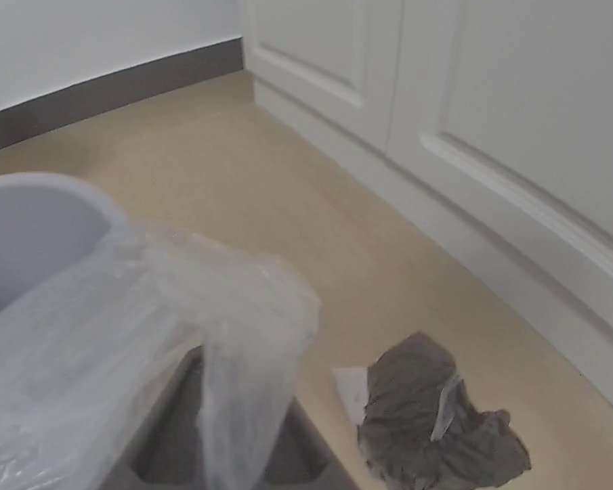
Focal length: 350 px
1. Is the surface at (402, 357) further back in the scene than the surface at (410, 71)?
a: Yes
b: No
b
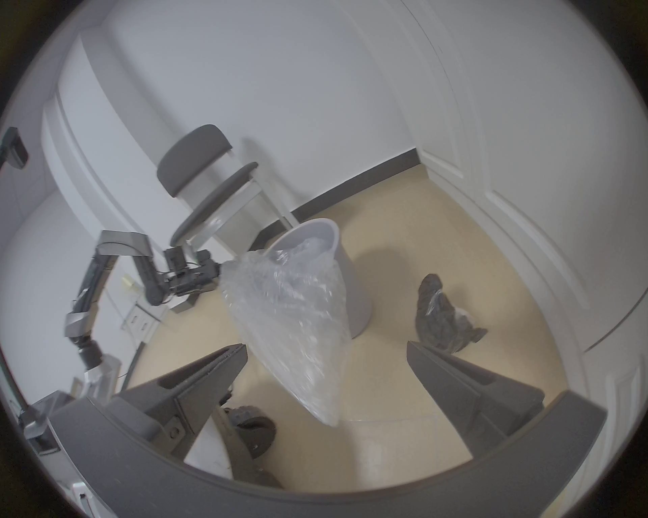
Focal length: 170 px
2. Is the surface at (429, 116) further back in the scene than the surface at (253, 388)?
a: Yes
b: No
b
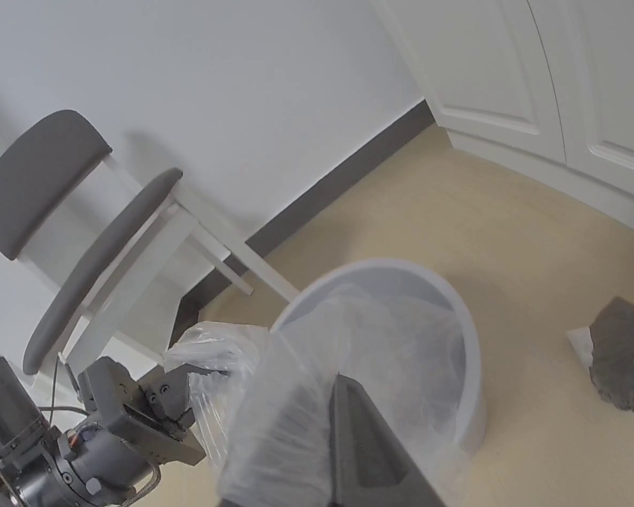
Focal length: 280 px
3. Is the surface at (361, 21) further back in the scene than the surface at (373, 146)?
a: No
b: Yes
a
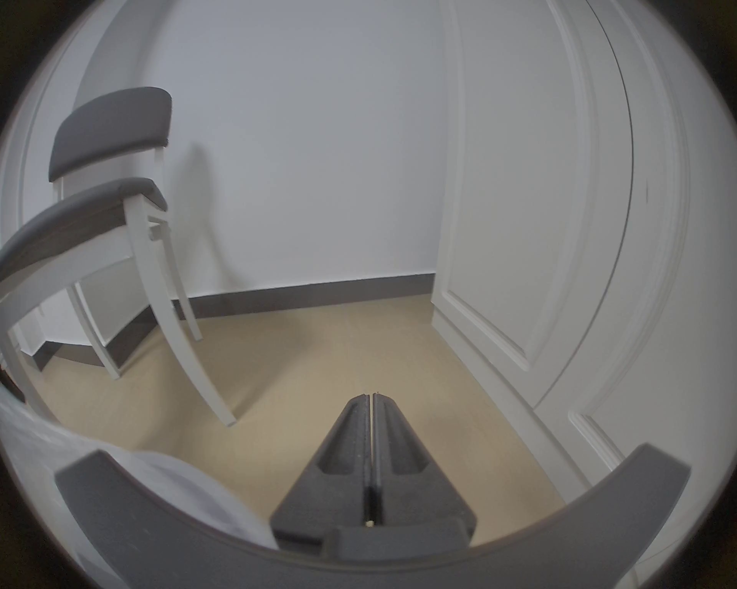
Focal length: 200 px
4. Is the surface at (489, 459) further back in the scene than the surface at (407, 276)?
a: Yes
b: No
b
